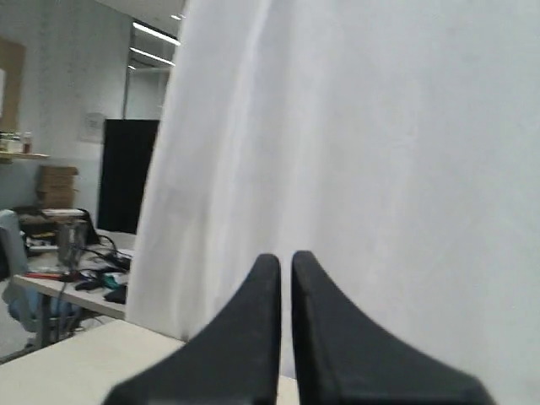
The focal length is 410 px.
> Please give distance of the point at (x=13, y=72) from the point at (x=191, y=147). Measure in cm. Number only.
410.1
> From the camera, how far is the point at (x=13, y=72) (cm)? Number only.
413.9
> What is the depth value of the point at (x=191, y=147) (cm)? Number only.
93.3
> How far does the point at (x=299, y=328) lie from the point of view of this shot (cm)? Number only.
9.8
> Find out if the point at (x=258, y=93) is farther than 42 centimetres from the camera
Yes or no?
yes
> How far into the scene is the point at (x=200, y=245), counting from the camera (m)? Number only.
0.923
